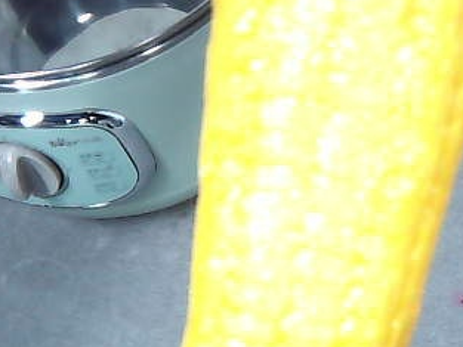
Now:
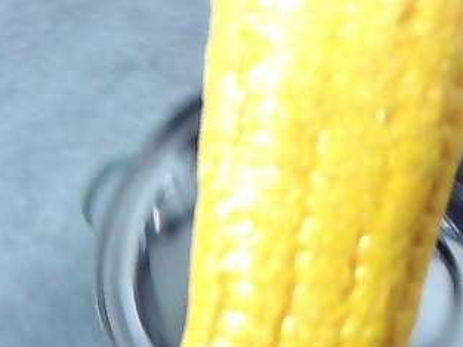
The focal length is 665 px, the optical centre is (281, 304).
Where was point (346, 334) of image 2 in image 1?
moved
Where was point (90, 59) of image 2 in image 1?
out of view
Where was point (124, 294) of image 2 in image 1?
out of view
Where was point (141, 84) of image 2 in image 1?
out of view
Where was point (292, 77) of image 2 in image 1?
moved
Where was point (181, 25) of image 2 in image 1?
out of view
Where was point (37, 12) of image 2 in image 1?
out of view
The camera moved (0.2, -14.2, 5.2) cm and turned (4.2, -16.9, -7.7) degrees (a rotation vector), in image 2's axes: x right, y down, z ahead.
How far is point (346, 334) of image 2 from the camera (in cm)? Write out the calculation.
In image 1: it moved, so can't triangulate
Depth by eye: about 9.1 cm
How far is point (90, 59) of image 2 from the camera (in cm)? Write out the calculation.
In image 1: out of view, so can't triangulate
Depth by eye: about 67.1 cm
